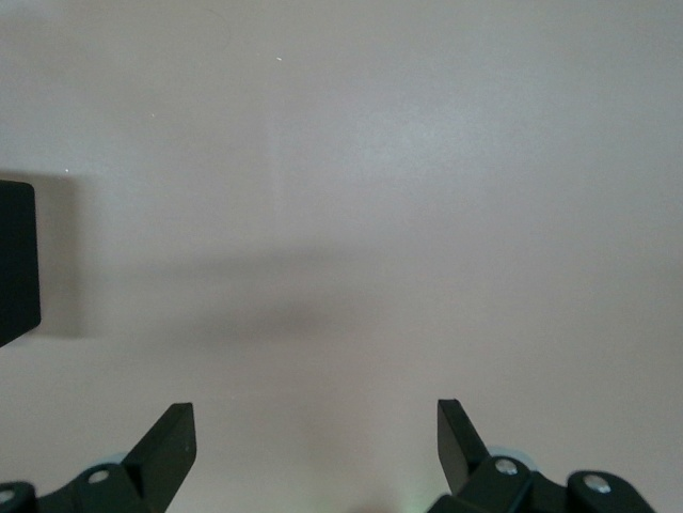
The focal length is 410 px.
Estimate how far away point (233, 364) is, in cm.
65.7
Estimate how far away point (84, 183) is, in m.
0.613
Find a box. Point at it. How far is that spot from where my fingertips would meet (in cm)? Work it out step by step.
Where the fingertips would meet: at (316, 408), depth ~ 16.4 cm
Box: at (16, 263), depth ~ 57.7 cm
Forward = object depth - fingertip depth = 57.7 - 16.4 = 41.3 cm
Right of the fingertips ~ -45.1 cm
Down from the fingertips ~ -5.2 cm
Total distance = sqrt(forward**2 + right**2 + down**2) = sqrt(41.3**2 + (-45.1)**2 + (-5.2)**2) = 61.4 cm
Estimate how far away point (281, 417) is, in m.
0.670
